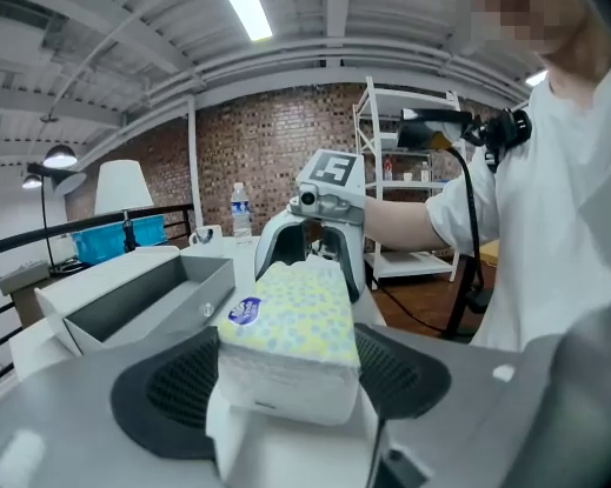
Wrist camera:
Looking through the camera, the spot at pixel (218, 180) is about 2.21 m away.
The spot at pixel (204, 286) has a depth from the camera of 0.21 m.
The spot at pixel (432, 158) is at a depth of 1.99 m.
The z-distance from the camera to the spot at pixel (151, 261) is 0.26 m.
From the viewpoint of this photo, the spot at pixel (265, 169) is 2.15 m away.
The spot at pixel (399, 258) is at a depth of 2.02 m.
